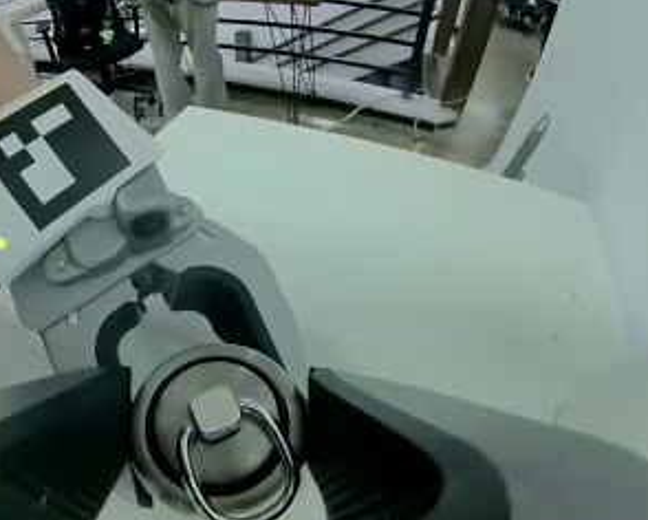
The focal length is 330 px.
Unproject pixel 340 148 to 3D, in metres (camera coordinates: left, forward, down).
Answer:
(-0.025, 0.420, -0.142)

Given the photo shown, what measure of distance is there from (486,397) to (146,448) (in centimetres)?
25.3

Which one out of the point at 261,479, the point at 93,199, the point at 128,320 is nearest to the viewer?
the point at 261,479

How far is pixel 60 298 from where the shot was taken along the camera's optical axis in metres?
0.12

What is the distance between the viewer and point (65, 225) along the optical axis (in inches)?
4.15

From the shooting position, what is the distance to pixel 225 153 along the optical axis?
390 millimetres

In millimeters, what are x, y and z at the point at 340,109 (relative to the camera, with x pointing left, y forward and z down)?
(-134, 1961, -926)

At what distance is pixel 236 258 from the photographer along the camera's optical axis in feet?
0.56

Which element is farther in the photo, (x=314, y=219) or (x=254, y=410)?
(x=314, y=219)

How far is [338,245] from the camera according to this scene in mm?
327

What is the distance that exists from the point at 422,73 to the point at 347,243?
207.4 cm

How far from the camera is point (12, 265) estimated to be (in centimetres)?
9.1

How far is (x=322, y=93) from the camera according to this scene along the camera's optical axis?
6.228 feet

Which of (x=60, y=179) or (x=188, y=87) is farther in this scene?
(x=188, y=87)

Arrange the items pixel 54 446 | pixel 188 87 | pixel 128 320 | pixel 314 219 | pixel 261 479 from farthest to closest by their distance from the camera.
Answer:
pixel 188 87
pixel 314 219
pixel 128 320
pixel 261 479
pixel 54 446

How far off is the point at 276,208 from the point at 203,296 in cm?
18.3

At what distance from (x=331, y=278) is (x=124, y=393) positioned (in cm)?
22.2

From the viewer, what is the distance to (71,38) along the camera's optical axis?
145.0cm

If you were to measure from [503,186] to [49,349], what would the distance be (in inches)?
19.09

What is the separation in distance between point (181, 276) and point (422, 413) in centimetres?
12.4

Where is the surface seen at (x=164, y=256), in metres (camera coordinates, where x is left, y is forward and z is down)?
(0.079, 0.152, 0.000)

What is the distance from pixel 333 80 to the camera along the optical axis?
1.94m
